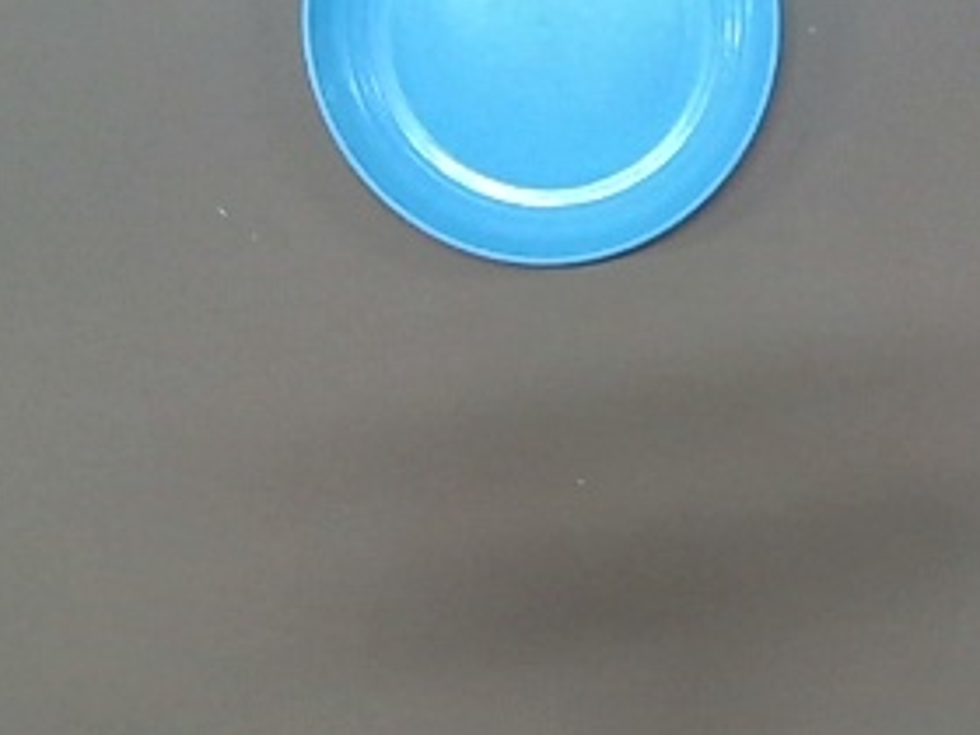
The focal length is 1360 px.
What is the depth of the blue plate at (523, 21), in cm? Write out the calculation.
Real size ≈ 19.6 cm
Opposite edges: (306, 21), (778, 21)
Size in pixels = 778 - 306 = 472 px
Distance from the camera = focal length * real size / size in pixels = 1360 * 19.6 / 472 = 56.5 cm
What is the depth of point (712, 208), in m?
0.597
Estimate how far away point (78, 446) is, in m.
0.628
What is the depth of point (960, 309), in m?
0.604
